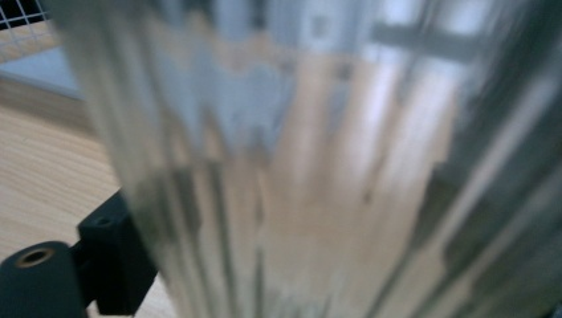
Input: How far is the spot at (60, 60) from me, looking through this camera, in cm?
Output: 41.0
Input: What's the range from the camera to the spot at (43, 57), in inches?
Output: 16.4
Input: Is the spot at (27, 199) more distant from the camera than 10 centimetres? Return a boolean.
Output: True
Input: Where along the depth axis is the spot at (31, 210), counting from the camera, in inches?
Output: 8.7
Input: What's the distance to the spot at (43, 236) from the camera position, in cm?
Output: 20.3
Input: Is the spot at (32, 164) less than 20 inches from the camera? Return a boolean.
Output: True
